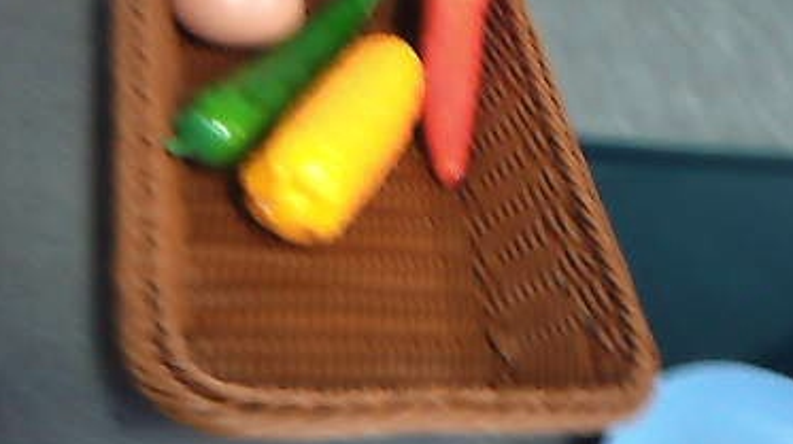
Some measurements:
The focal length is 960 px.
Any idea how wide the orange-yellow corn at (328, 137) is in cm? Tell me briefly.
roughly 4.8 centimeters
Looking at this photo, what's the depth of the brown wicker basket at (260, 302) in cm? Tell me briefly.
Its depth is about 38.0 centimeters.
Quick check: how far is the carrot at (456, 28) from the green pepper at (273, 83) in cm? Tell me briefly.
Approximately 10.2 centimeters.
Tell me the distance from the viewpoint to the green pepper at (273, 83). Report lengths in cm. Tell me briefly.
40.7 centimeters from the camera.
